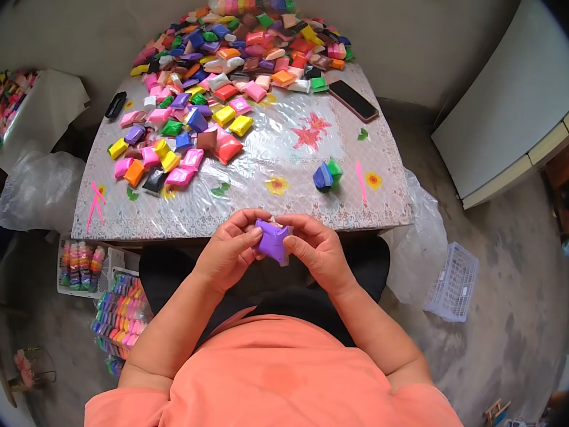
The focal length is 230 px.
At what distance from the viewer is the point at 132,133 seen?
0.476m

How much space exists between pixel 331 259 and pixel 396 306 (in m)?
1.072

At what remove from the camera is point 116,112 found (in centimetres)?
54.7

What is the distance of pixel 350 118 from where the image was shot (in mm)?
581

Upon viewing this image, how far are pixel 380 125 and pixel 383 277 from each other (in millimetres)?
431

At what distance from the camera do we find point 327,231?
30.7 centimetres

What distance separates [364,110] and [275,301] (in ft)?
1.867

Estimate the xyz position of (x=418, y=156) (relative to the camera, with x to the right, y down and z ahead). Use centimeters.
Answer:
(110.6, -46.6, 158.1)

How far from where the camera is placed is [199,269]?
0.958 feet

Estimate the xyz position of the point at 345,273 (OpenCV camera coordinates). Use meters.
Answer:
(0.086, 0.084, 0.299)

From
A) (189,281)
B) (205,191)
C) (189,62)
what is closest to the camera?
(189,281)

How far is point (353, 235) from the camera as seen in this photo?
621 millimetres

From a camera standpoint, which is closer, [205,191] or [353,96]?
[205,191]

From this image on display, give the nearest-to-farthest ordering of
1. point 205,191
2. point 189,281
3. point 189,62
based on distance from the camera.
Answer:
point 189,281 < point 205,191 < point 189,62

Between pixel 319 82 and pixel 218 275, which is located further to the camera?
pixel 319 82

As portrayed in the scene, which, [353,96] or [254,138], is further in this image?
[353,96]

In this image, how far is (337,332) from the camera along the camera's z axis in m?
0.339

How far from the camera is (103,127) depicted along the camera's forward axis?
535mm

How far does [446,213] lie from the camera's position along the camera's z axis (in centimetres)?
136.9

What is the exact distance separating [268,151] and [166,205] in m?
0.269

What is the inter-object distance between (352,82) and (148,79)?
2.333ft

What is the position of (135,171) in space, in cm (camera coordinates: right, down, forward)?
(-36.7, -10.5, 46.1)

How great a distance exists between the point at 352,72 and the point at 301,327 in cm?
80.7
